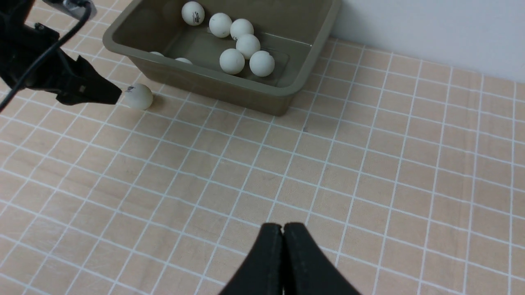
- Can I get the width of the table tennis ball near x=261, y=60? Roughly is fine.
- Probably around 4 centimeters.
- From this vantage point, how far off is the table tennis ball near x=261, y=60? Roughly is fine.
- Depth: 58 centimeters.
